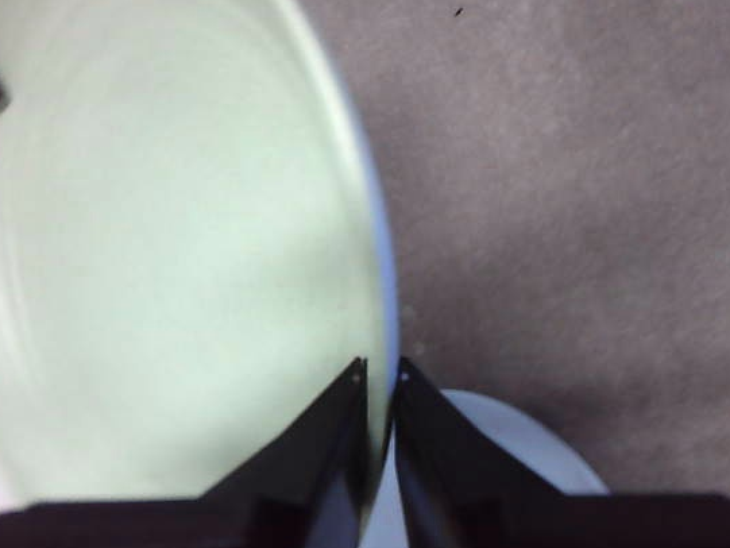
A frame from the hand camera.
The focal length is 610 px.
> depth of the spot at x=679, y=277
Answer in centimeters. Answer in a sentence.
Relative to the camera, the spot at x=679, y=277 sits at a depth of 27.5 cm.
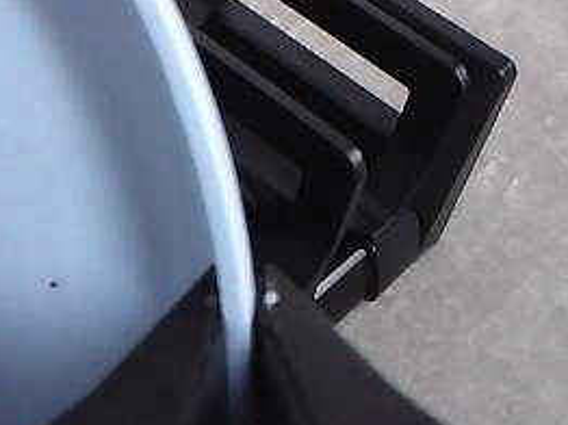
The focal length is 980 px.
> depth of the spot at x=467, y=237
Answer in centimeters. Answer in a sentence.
Relative to the camera, the spot at x=467, y=237 sits at a depth of 34.3 cm.
